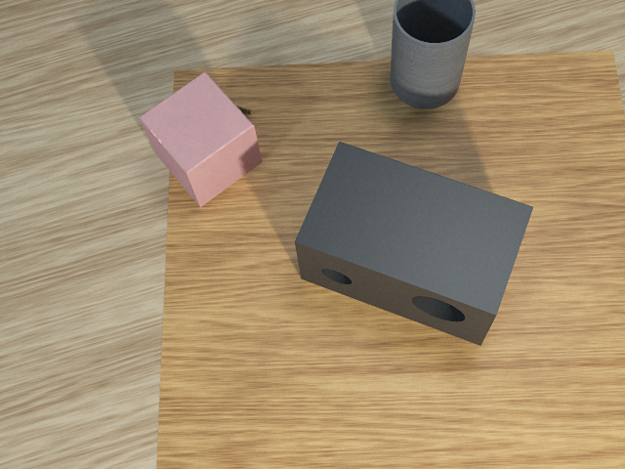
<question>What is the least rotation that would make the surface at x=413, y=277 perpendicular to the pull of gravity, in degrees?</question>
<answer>0 deg.</answer>
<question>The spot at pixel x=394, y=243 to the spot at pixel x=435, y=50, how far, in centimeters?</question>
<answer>14 cm.</answer>
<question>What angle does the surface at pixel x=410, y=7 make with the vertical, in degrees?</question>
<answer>0 deg.</answer>
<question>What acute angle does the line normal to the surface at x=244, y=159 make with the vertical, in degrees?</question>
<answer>90 deg.</answer>
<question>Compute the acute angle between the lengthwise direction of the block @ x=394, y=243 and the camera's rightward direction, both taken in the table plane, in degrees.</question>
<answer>22 deg.</answer>
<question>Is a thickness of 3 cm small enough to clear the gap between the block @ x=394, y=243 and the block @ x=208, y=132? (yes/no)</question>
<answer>Yes.</answer>
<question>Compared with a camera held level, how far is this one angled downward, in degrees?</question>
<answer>68 deg.</answer>
